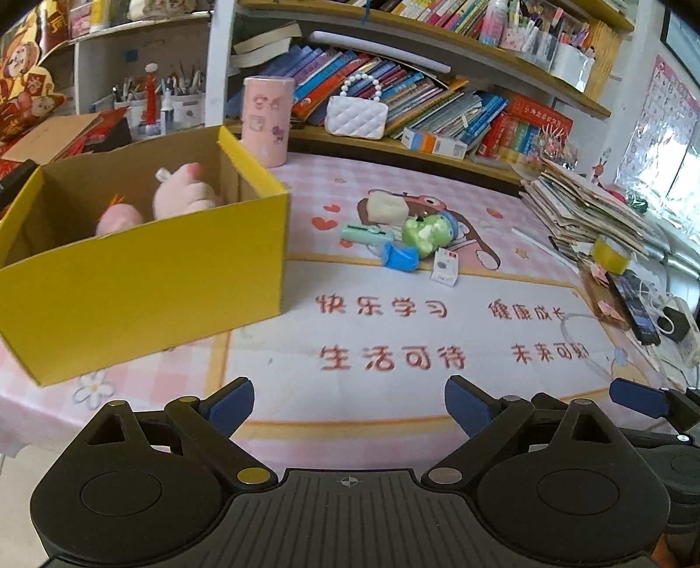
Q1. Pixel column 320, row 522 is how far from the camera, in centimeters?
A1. approx. 5 cm

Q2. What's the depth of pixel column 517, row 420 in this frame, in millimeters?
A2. approx. 79 mm

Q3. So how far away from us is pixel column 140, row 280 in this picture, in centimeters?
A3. approx. 18 cm

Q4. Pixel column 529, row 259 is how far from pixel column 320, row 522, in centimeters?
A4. approx. 53 cm

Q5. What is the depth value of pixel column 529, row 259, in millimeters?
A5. approx. 474 mm

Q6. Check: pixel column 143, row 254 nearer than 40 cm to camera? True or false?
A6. true

